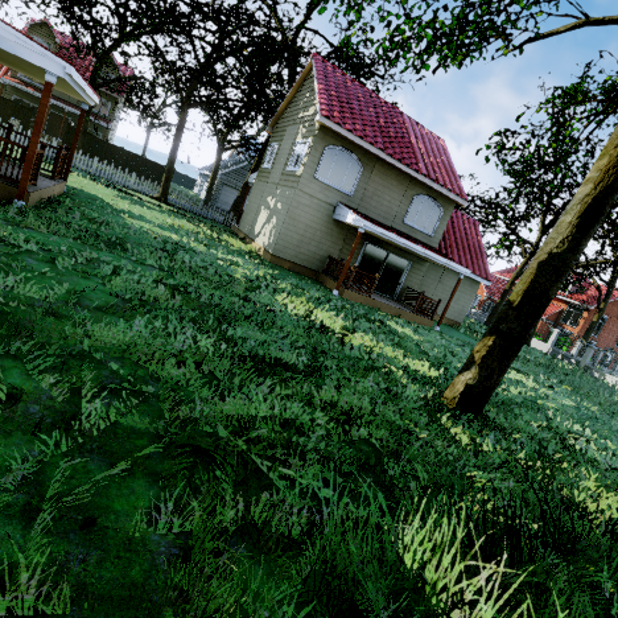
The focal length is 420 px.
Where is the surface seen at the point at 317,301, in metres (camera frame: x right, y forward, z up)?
(0.33, 12.91, 0.20)

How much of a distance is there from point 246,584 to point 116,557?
2.43 ft

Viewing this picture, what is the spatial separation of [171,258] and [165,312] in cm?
477

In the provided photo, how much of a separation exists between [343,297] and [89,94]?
10.3 meters

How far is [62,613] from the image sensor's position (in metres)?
2.04

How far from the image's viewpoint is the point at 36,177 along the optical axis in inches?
442

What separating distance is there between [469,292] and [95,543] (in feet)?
81.4

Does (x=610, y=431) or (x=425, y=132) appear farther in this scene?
(x=425, y=132)

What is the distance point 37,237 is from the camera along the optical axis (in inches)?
329

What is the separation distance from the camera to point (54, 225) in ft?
30.1

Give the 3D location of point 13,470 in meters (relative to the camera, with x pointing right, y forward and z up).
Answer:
(-1.69, 2.61, -0.95)

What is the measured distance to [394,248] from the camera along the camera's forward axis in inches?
820

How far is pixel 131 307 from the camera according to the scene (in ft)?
20.4

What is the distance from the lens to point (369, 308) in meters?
16.6

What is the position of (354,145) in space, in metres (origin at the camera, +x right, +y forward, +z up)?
(2.09, 18.67, 7.06)

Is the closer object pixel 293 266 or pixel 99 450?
pixel 99 450

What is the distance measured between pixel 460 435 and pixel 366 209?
14914mm

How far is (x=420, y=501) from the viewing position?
410cm

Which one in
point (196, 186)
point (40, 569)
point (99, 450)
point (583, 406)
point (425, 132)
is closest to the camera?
point (40, 569)

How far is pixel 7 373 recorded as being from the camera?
3.80 m

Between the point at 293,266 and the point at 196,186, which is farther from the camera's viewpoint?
the point at 196,186

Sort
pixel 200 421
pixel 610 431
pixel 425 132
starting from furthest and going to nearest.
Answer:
pixel 425 132, pixel 610 431, pixel 200 421

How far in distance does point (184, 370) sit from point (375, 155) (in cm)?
1655
